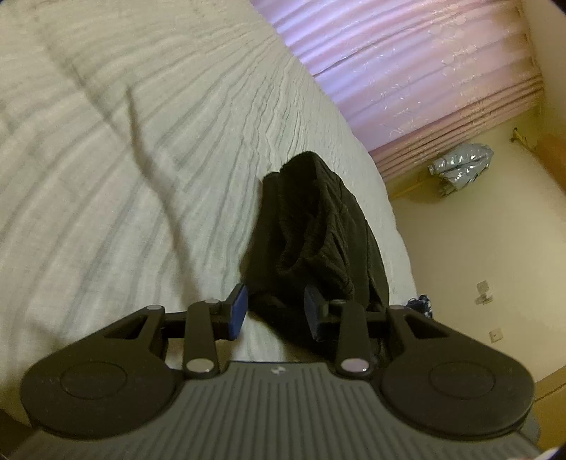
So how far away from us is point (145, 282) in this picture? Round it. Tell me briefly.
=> The camera's distance to point (145, 282) comes out to 14cm.
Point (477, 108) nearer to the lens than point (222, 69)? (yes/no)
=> no
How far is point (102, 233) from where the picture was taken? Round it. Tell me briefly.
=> The camera is separated from point (102, 233) by 13cm.
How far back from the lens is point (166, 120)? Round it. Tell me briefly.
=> From the lens, point (166, 120) is about 20cm away.
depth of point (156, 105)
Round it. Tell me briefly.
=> The photo places point (156, 105) at a depth of 19cm.
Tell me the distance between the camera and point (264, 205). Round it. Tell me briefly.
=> From the lens, point (264, 205) is about 28cm away.
